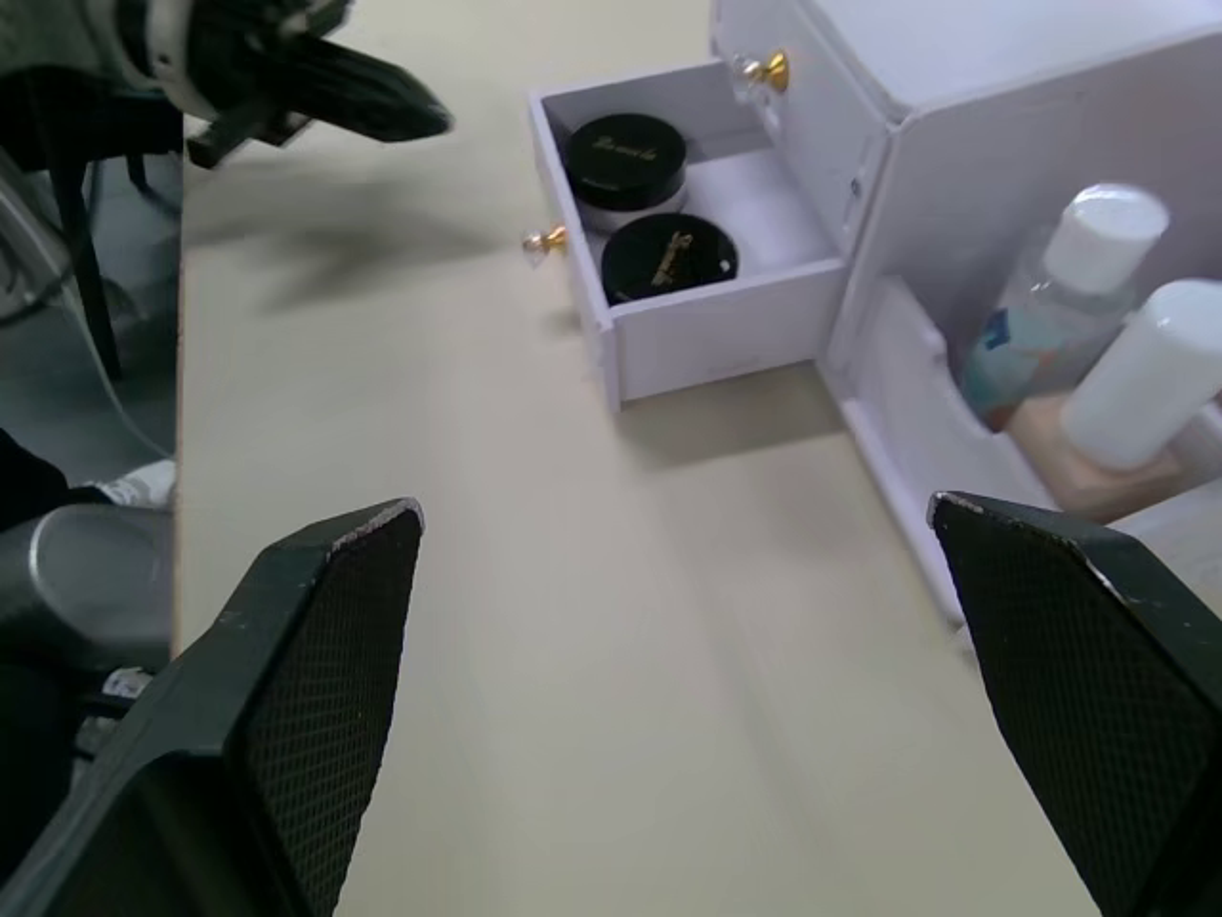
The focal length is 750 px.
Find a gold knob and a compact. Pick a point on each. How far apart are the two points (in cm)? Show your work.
Gold knob: pixel (770, 75), depth ≈ 26.9 cm
Compact: pixel (669, 253), depth ≈ 28.8 cm
Difference across the image ≈ 7.0 cm
Depth difference = 28.8 - 26.9 = 1.9 cm
Total distance = sqrt(difference across the image^2 + depth difference^2) = sqrt(7.0^2 + 1.9^2) = 7.3 cm
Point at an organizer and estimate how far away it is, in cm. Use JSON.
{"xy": [881, 144], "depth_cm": 21.7}
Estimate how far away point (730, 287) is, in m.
0.258
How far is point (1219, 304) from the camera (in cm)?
16.5
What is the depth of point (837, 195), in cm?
25.0
